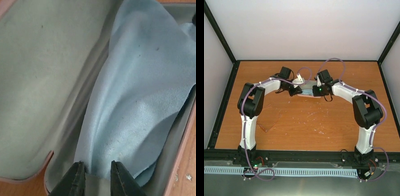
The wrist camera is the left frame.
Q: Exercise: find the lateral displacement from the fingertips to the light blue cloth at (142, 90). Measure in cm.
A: From here, 2.8 cm right.
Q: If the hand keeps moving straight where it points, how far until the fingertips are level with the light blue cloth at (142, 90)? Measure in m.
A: 0.036 m.
